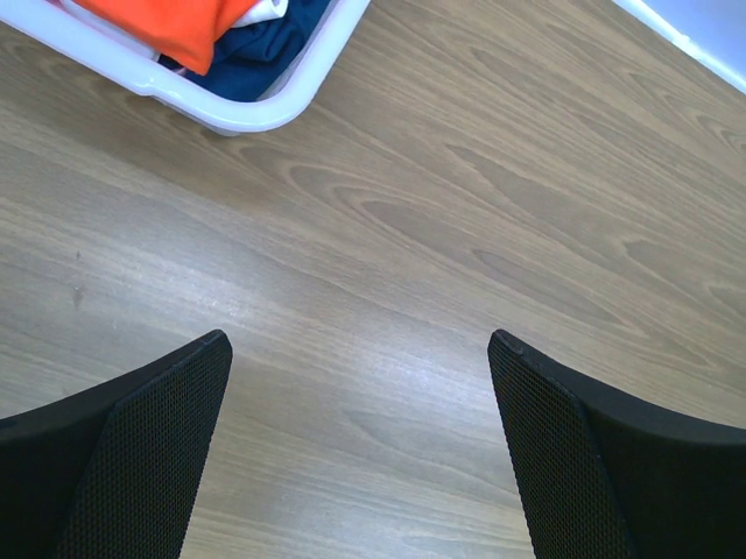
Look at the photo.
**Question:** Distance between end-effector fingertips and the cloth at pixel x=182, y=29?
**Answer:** Something like 20.2 cm.

